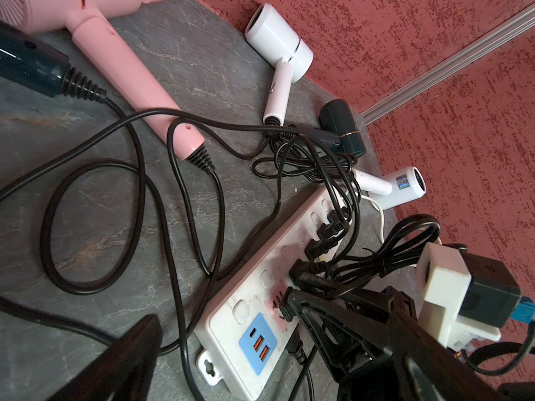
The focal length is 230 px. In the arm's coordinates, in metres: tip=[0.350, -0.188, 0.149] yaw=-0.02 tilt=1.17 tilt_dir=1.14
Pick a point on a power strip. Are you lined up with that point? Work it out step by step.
Power strip: at (243, 331)
Where the gripper would land if lowered vertically: (152, 331)
Offset right in the image ≈ 0.064 m
Offset up in the image ≈ 0.001 m
Image right, in the arm's axes = (cos(yaw), sin(yaw)) = (cos(-0.02), sin(-0.02)) = (1.000, -0.020)
Image up, in the arm's axes = (-sin(yaw), cos(yaw)) = (0.020, 1.000)
Move = offset right × image right + offset up × image up = 0.064 × (1.000, -0.020) + 0.001 × (0.020, 1.000) = (0.064, 0.000) m
Target = tip + move = (0.350, -0.188) + (0.064, 0.000) = (0.414, -0.188) m
Distance to move = √(0.064² + 0.000²) = 0.064 m
Lined up (within 0.02 m)? 0.064 ≥ 0.02, so no
